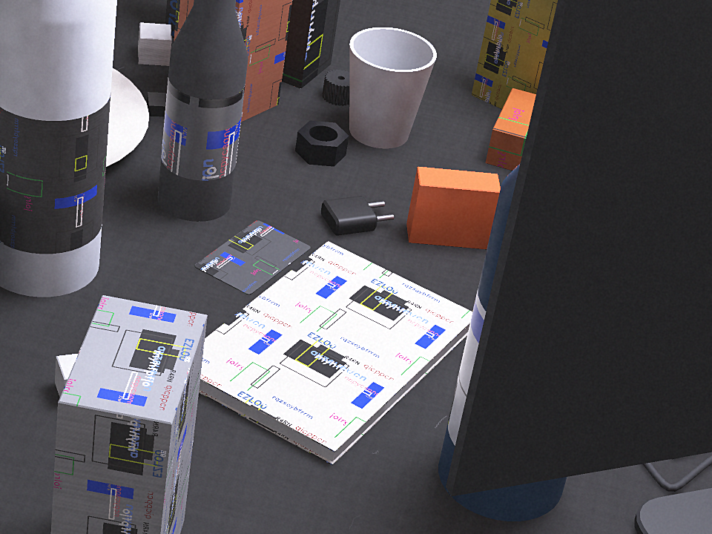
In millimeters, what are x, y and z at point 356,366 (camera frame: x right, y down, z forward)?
(0, 72, 1296)

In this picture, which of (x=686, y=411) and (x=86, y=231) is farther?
(x=86, y=231)

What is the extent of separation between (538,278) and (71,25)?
42.7 cm

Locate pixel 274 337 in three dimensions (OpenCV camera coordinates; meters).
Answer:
(-0.060, 0.051, 1.310)

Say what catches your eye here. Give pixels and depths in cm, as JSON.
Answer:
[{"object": "box", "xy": [452, 208], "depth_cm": 143.5}, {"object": "nut", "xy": [322, 143], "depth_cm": 151.9}]

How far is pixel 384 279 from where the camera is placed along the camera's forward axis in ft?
4.548

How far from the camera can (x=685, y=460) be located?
4.209 ft

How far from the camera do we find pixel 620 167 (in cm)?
90.4

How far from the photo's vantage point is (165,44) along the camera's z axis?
161.1 cm

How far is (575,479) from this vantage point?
125.1 cm

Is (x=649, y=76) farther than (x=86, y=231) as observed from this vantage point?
No

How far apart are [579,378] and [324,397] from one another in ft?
1.019

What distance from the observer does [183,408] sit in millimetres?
1027

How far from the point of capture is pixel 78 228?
1308 millimetres

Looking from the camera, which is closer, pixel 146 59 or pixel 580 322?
pixel 580 322

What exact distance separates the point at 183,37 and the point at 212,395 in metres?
0.283

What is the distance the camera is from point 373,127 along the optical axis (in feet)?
5.083

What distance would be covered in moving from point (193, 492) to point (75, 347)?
16.7cm
